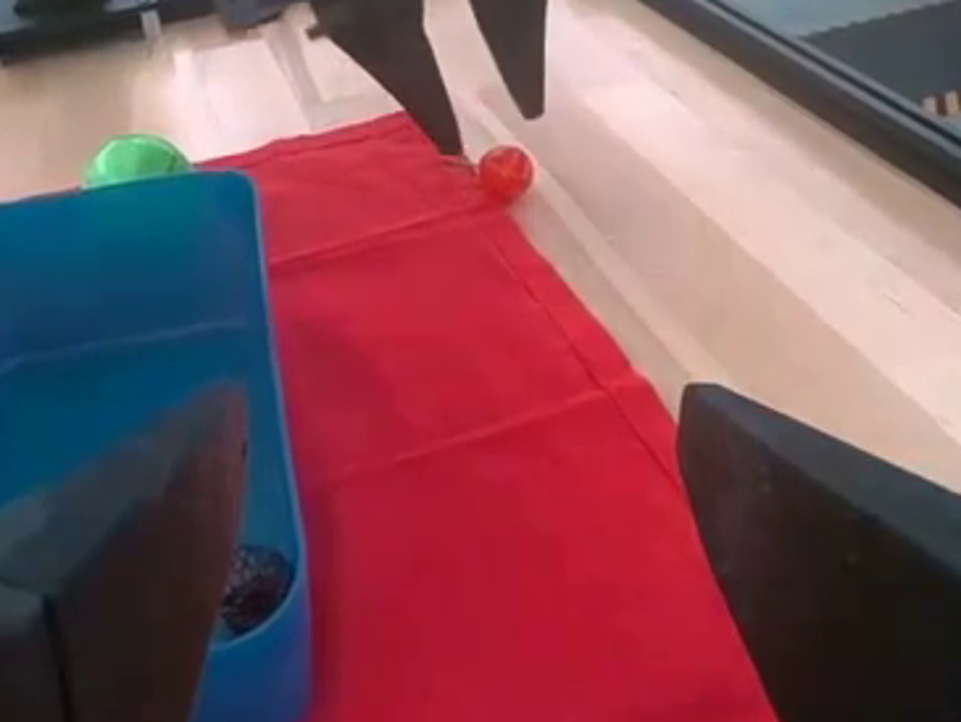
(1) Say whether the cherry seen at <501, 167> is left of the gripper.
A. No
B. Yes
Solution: A.
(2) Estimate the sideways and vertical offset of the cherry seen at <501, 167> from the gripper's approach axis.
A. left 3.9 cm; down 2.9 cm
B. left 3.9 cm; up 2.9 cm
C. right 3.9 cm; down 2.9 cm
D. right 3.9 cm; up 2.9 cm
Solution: C.
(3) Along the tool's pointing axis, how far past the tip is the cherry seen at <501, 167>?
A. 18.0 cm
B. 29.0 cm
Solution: B.
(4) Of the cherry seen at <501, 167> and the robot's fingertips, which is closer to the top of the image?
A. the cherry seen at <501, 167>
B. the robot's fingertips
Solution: A.
